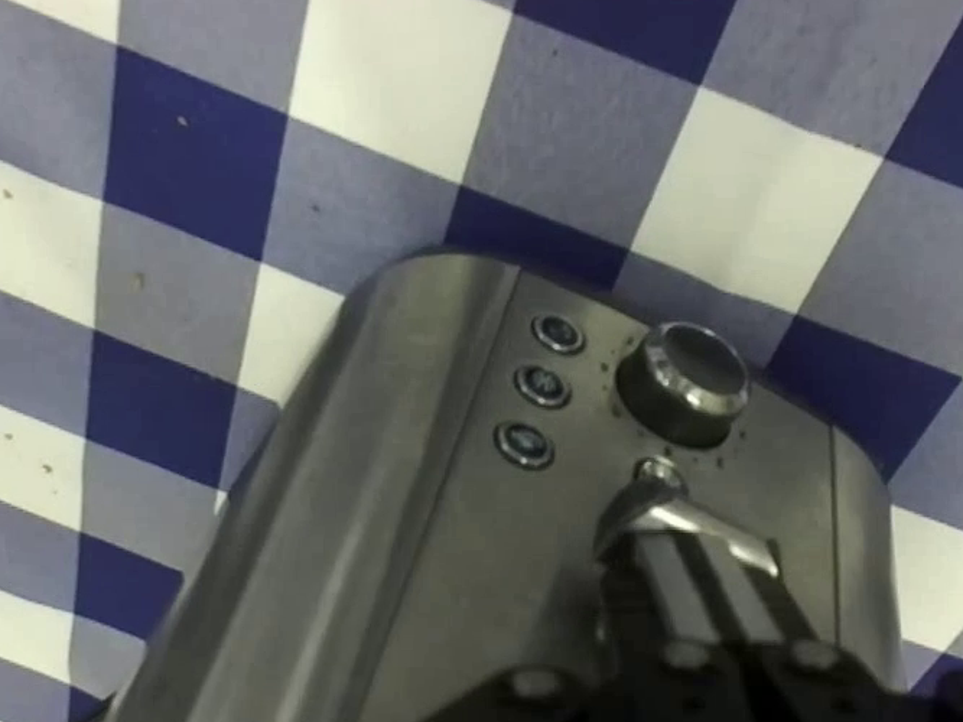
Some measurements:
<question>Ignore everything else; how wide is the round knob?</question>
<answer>1.0 in.</answer>
